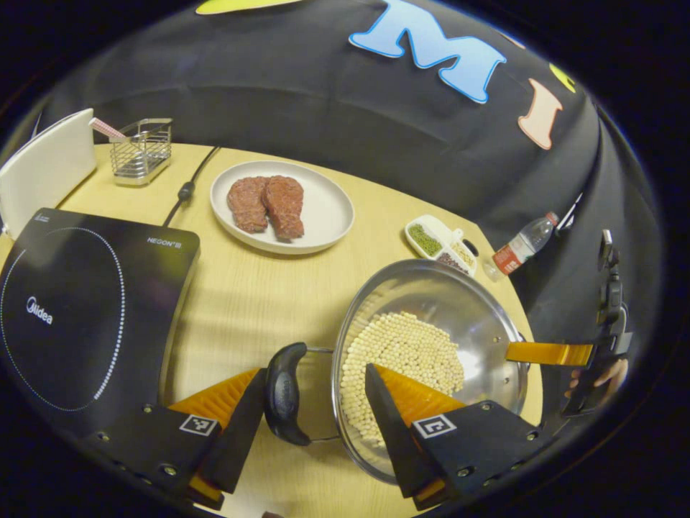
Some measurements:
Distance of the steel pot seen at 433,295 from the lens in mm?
277
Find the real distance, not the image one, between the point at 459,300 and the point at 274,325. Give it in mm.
236
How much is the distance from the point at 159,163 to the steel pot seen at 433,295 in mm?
487
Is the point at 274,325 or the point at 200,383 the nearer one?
point at 200,383
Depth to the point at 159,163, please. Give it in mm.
261
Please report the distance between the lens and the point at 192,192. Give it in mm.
259
